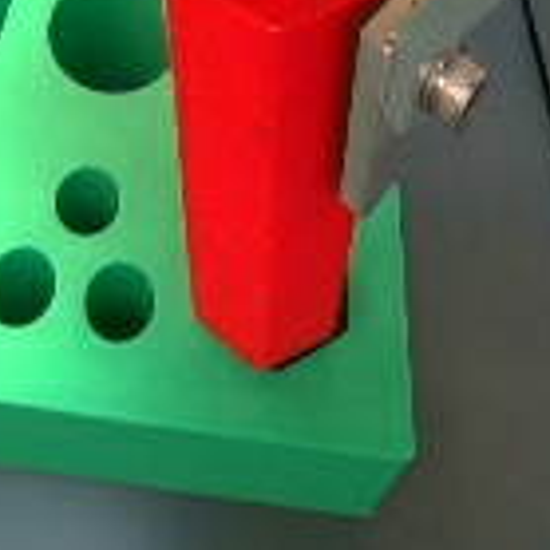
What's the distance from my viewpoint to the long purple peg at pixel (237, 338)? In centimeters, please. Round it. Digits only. not in this picture
